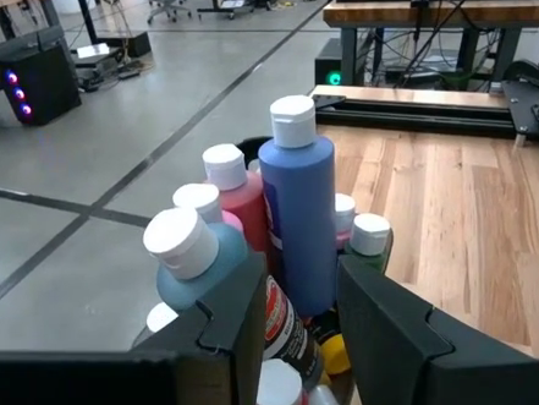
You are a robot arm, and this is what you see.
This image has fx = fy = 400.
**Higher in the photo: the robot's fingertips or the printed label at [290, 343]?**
the robot's fingertips

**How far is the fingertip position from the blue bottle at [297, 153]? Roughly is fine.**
147 mm

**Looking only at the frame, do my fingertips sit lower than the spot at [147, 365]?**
no

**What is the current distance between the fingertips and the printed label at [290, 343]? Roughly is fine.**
128 mm

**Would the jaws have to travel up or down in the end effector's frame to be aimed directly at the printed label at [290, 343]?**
down

